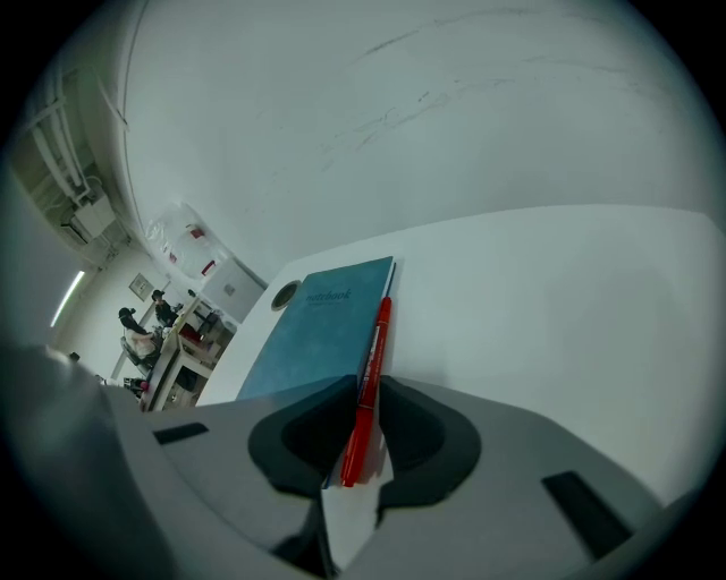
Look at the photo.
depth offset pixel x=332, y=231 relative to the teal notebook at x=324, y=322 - 367 millimetres
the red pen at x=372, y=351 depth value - 124 millimetres
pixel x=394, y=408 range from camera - 85 millimetres
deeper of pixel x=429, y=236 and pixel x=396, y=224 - pixel x=396, y=224
